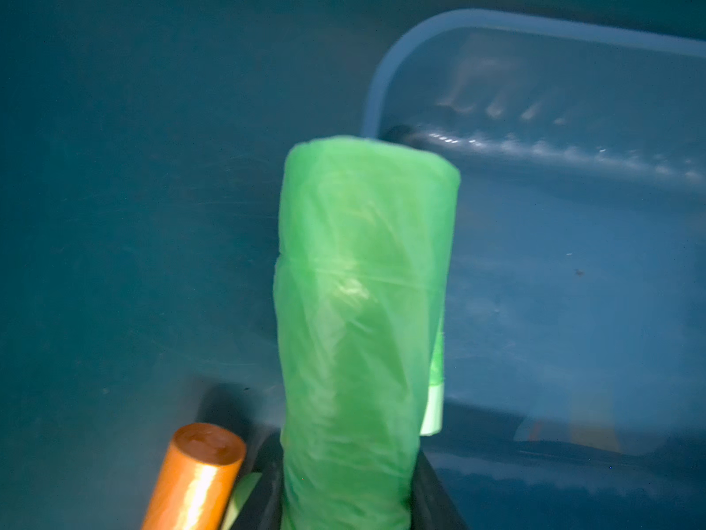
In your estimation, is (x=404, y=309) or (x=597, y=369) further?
(x=597, y=369)

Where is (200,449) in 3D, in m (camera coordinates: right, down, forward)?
(-0.091, 0.103, 0.166)

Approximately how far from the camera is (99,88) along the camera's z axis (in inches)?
7.98

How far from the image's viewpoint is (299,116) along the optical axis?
0.210 m

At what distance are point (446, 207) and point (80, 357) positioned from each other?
0.819 ft

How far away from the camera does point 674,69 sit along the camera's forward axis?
0.151m

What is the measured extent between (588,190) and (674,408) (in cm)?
15.7

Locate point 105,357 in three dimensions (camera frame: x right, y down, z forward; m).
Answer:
(-0.169, 0.059, 0.191)

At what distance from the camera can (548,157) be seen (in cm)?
21.1

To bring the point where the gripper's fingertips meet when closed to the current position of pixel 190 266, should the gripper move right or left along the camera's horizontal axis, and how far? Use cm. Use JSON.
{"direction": "left", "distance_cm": 10.8}

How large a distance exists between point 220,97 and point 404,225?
19.9 cm

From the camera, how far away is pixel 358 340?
66mm

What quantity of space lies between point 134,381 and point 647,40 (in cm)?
33.0

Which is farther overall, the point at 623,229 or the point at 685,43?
the point at 623,229

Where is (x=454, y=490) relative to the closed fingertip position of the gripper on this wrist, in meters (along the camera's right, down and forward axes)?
(0.072, 0.086, 0.102)

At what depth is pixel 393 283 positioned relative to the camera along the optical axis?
6.7 centimetres

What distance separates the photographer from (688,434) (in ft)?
0.695

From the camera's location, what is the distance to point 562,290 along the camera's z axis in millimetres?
210

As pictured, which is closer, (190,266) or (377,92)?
(377,92)

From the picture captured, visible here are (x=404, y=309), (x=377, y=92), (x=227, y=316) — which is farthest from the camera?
(x=227, y=316)

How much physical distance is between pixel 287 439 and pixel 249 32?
0.243 metres

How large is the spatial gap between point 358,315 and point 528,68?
0.161 meters

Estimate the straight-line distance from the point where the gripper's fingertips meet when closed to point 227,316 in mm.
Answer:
136

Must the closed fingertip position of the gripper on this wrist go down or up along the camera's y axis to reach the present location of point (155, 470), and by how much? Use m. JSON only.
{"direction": "down", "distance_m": 0.074}

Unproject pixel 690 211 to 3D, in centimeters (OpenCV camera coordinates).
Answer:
(23.6, -3.5, 22.0)

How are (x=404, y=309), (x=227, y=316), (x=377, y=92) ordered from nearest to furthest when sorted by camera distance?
(x=404, y=309) → (x=377, y=92) → (x=227, y=316)

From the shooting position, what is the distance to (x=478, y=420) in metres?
0.202
